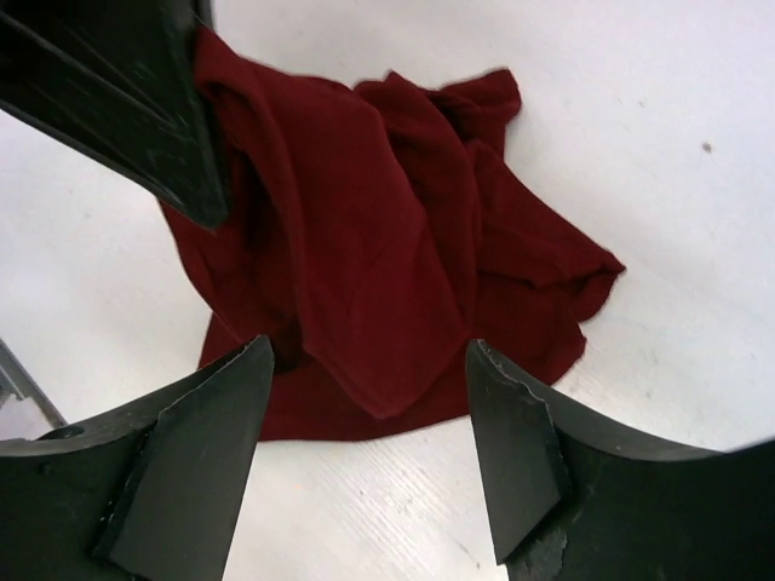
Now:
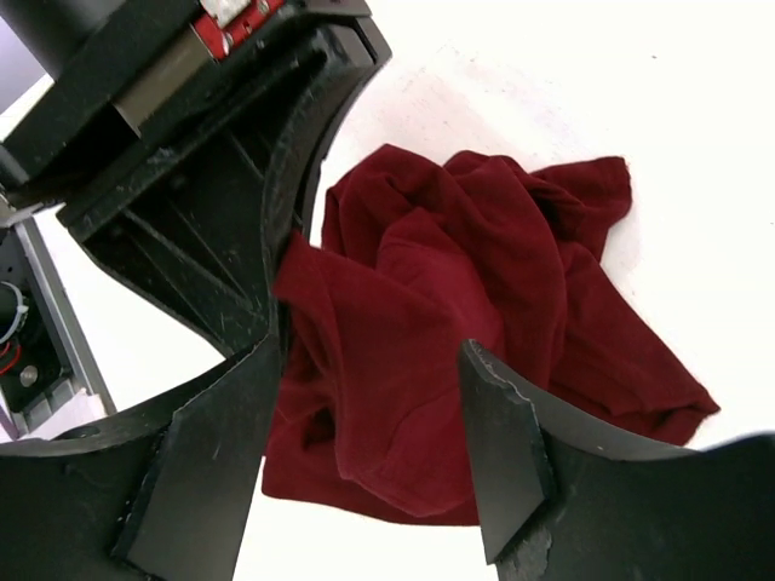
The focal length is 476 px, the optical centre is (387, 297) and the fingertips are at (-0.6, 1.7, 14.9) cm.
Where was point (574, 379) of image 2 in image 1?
[497, 263]
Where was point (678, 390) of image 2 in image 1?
[588, 256]
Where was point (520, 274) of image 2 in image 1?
[434, 174]
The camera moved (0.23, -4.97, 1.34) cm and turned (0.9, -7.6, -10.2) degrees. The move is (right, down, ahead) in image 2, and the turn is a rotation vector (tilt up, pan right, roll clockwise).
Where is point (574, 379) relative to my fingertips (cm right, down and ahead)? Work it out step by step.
Match in image 1: (497, 263)
Lens distortion: small
Without the rotation = (497, 263) rotated by (-0.9, 7.6, 10.2) degrees = (569, 296)
Parallax in y = 296 - 379 = -83 px
Pixels from centre = 296 - 297 = -1 px
Depth = (focal length · move down - pixels from centre · move ahead) / parallax = (476 · (-4.97) - (-1) · 1.34) / (-83) = (-2365.72 - (-1.34)) / (-83) = -2364.38 / (-83) = 28.5 cm
Right of the camera = (x - centre x) · depth / focal length = (574 - 387) · 28.5 / 476 = 11.2 cm
Down from the camera = (y - centre y) · depth / focal length = (379 - 297) · 28.5 / 476 = 4.9 cm
From the fingertips = (right, down, depth) - fingertips = (11.2, 4.9, 28.5) - (-0.6, 1.7, 14.9) = (11.8, 3.2, 13.6) cm
Between the fingers? no
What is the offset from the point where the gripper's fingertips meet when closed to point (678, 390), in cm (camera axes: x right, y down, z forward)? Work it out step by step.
Match in image 1: (588, 256)
Lens distortion: small
Without the rotation = (588, 256) rotated by (-0.9, 7.6, 10.2) degrees = (671, 305)
Parallax in y = 305 - 390 = -85 px
Pixels from centre = 305 - 297 = 8 px
Depth = (focal length · move down - pixels from centre · move ahead) / parallax = (476 · (-4.97) - 8 · 1.34) / (-85) = (-2365.72 - 10.72) / (-85) = -2376.44 / (-85) = 28.0 cm
Right of the camera ≈ 17.3 cm
Down from the camera ≈ 5.5 cm
From the fingertips = (right, down, depth) - fingertips = (17.3, 5.5, 28.0) - (-0.6, 1.7, 14.9) = (17.9, 3.8, 13.1) cm
Between the fingers? no
